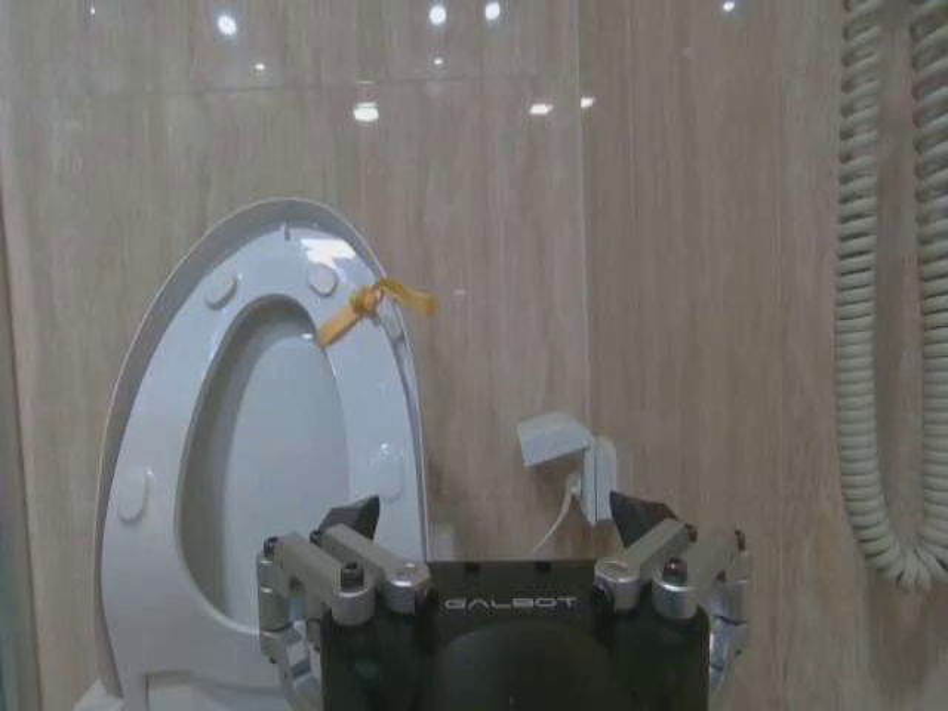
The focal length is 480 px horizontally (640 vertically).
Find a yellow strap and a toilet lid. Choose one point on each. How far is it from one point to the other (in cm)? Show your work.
Yellow strap: at (366, 296), depth ≈ 59.9 cm
Toilet lid: at (245, 428), depth ≈ 62.8 cm
Offset across the image ≈ 21.1 cm
Depth offset = 62.8 - 59.9 = 2.9 cm
Straight-line distance = √(offset across the image² + depth offset²) = √(21.1² + 2.9²) = 21.3 cm
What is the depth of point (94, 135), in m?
0.870
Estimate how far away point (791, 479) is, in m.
0.372
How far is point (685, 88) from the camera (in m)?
0.521
